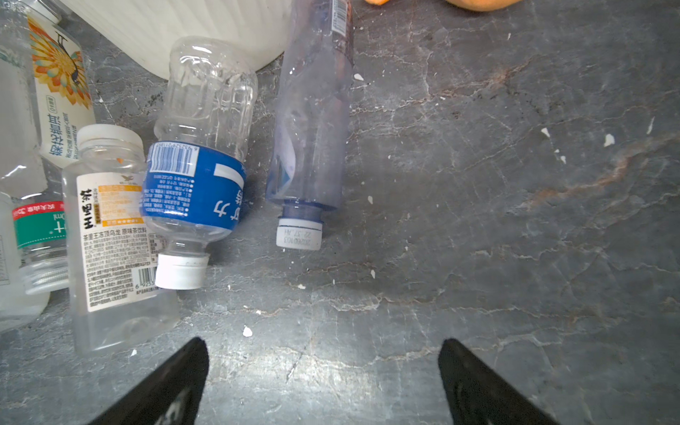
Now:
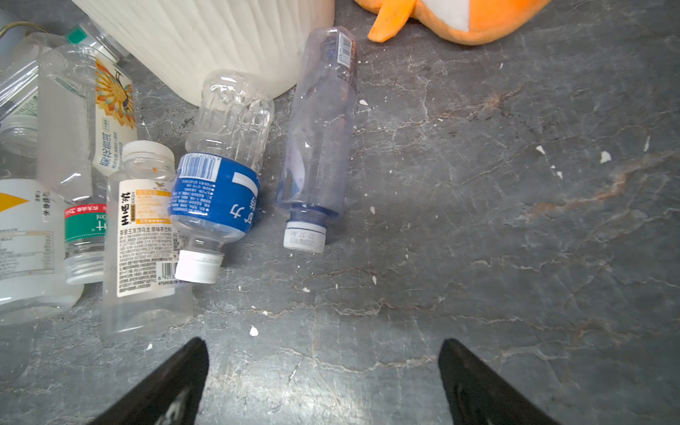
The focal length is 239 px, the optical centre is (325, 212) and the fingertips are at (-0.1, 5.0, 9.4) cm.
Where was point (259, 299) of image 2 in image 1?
[251, 298]
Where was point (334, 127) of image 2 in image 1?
[328, 108]
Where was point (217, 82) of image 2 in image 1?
[188, 53]
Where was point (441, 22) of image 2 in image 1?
out of view
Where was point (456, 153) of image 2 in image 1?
[459, 136]
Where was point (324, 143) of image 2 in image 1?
[319, 128]
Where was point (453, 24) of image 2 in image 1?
out of view
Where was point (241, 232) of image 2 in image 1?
[227, 230]
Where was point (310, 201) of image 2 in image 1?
[305, 196]
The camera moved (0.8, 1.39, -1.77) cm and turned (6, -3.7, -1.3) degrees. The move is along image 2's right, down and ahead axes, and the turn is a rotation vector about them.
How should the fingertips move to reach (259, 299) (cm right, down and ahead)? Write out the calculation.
Match in image 1: (251, 298)
Lens distortion: small
Corrected for the turn = (251, 298) rotated by (-6, 3.7, 1.3) degrees = (263, 324)
Shift in y = 324 − 299 = 25 px
Pixels from centre = 324 − 212 = 112 px
Depth = (focal length × move down − pixels from centre × move ahead) ÷ shift = (239 × 1.39 − 112 × (-1.77)) ÷ 25 = (332.21 − (-198.24)) ÷ 25 = 530.45 ÷ 25 = 21.2 cm
Right of the camera ≈ -5.8 cm
Down from the camera ≈ 7.2 cm
From the fingertips = (right, down, depth) − fingertips = (-5.8, 7.2, 21.2) − (-0.1, 5.0, 9.4) = (-5.7, 2.2, 11.8) cm
Would the fingertips close on that exact spot? no
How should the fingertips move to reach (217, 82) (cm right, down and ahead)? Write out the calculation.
Match in image 1: (188, 53)
Lens distortion: small
Corrected for the turn = (188, 53) rotated by (-6, 3.7, 1.3) degrees = (218, 89)
Shift in y = 89 − 82 = 7 px, too small to triangulate
Depth by eye ≈ 19.4 cm
Right of the camera ≈ -8.7 cm
Down from the camera ≈ -9.9 cm
From the fingertips = (right, down, depth) − fingertips = (-8.7, -9.9, 19.4) − (-0.1, 5.0, 9.4) = (-8.6, -14.9, 10.0) cm
Would the fingertips close on that exact spot? no
